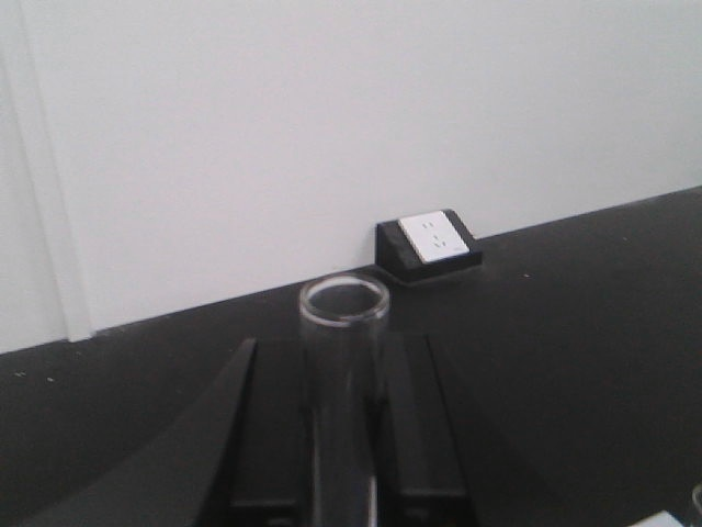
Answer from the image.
Judge whether the spot at pixel 505,358 lies more than 1000 millimetres away from the camera. Nope
Measure how far the spot at pixel 505,358 and the spot at pixel 455,136 are from each other. No need to be exact. Write numbers in words. Three hundred ninety-two millimetres
What's the z-distance of the spot at pixel 151,160 from the camera? No need to be exact. Write numbers in words. Six hundred fifty-five millimetres
So how far away from us is the spot at pixel 455,136 in this picture? No need to be exact. Write numbers in words. Eight hundred seventy-one millimetres
What distance separates the spot at pixel 589,272 from the spot at pixel 680,107? No need to be exact. Write numbers in words. Five hundred sixty-one millimetres
Which sits closer to the camera, the spot at pixel 231,238 or the spot at pixel 680,107, in this frame? The spot at pixel 231,238
Where along the depth axis is the spot at pixel 589,272, counting from the camera? No need to be exact. Write numbers in words. Eight hundred twenty-five millimetres
Could you work out the distance between the spot at pixel 231,238 and the spot at pixel 462,148? No need to be exact. Write numbers in words. Four hundred five millimetres
